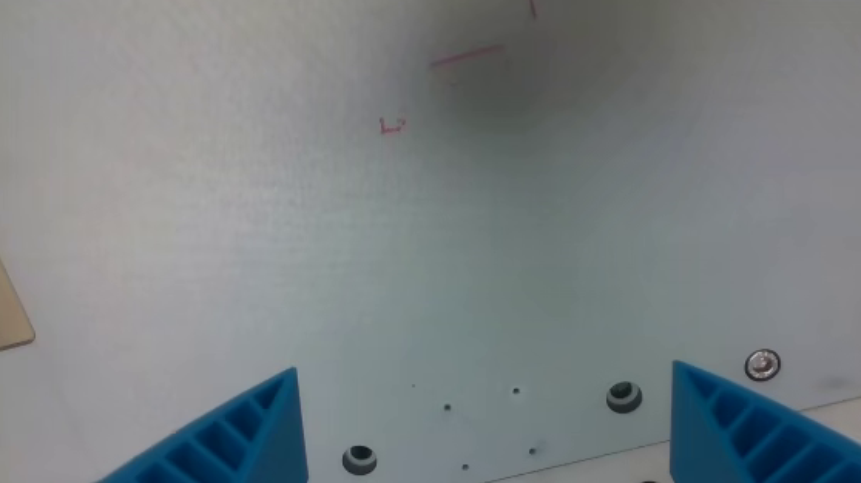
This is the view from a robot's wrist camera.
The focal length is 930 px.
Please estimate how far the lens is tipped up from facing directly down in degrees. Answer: 18
